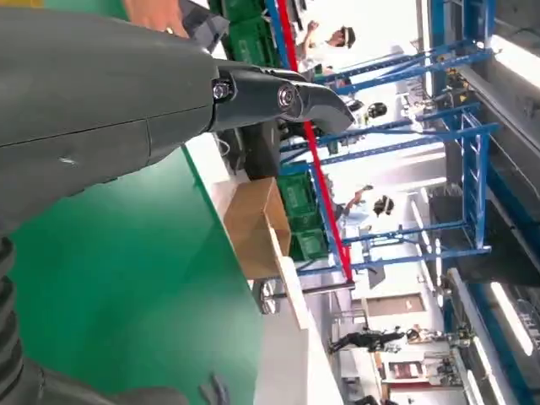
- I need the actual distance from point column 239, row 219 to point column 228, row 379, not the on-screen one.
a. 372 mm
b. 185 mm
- a
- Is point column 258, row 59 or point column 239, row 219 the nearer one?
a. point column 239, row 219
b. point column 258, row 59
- a
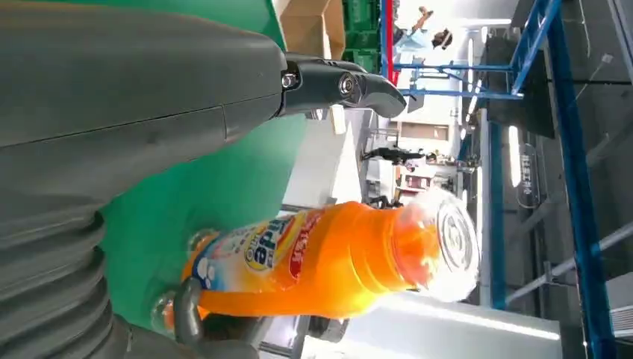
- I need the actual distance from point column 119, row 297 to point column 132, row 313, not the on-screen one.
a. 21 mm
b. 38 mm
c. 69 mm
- b
